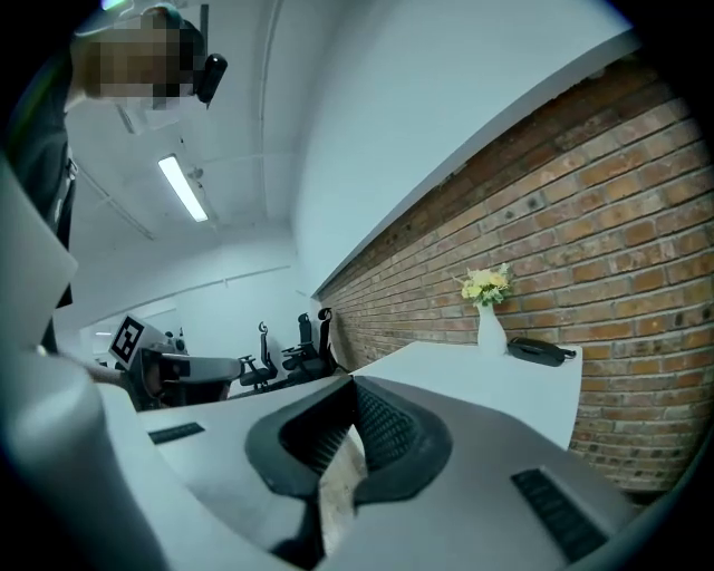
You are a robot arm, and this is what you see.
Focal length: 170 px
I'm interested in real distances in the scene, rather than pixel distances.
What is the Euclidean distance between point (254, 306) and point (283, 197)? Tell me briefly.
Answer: Roughly 186 centimetres.
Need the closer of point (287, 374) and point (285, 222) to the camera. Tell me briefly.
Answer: point (287, 374)
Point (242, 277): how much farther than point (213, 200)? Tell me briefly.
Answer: About 62 centimetres.
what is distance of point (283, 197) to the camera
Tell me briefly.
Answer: Around 246 centimetres.
